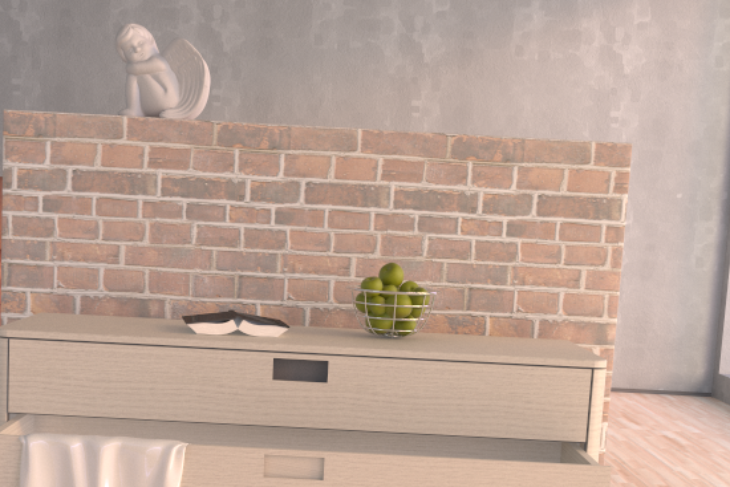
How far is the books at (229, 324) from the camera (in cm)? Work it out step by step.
Endpoints: (183, 321), (287, 325)
Real size ~ 21.4 cm
Size in the image = sqrt((287 - 183)**2 + (325 - 321)**2) = 104 px
Focal length ~ 1180 px
Depth = focal length * real size / size in the image = 1180 * 21.4 / 104 = 242.8 cm
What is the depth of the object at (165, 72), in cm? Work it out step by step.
Endpoints: (137, 24), (137, 116)
Real size ~ 21.3 cm
Size in the image = 116 - 24 = 92 px
Depth = focal length * real size / size in the image = 1180 * 21.3 / 92 = 273.2 cm
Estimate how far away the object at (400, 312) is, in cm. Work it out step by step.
Endpoints: (354, 303), (433, 306)
Real size ~ 16.7 cm
Size in the image = sqrt((433 - 354)**2 + (306 - 303)**2) = 79 px
Depth = focal length * real size / size in the image = 1180 * 16.7 / 79 = 249.4 cm
